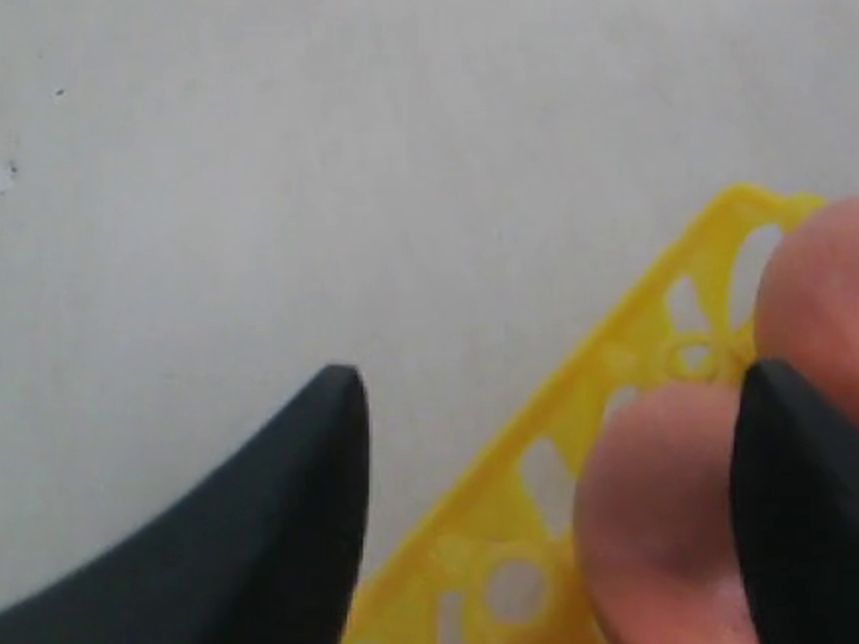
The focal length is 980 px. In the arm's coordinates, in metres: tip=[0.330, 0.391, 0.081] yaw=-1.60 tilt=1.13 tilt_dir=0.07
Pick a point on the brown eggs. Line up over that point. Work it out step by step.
Brown eggs: pixel (661, 532)
Going straight down, the gripper lands at: (573, 552)
Error right in the picture: about 0.012 m
Error up in the picture: about 0.000 m
Picture right, in the arm's axes = (cos(yaw), sin(yaw)) = (cos(-1.60), sin(-1.60)) = (-0.029, -1.000)
Picture up, in the arm's axes = (-sin(yaw), cos(yaw)) = (1.000, -0.029)
Move = error right * picture right + error up * picture up = 0.012 * (-0.029, -1.000) + 0.000 * (1.000, -0.029) = (0.000, -0.012) m
New position = tip + move = (0.330, 0.391) + (0.000, -0.012) = (0.330, 0.379) m
Distance to move = sqrt(0.000^2 + (-0.012)^2) = 0.012 m
Lined up to begin with (within 0.02 m)? 0.012 < 0.02, so yes
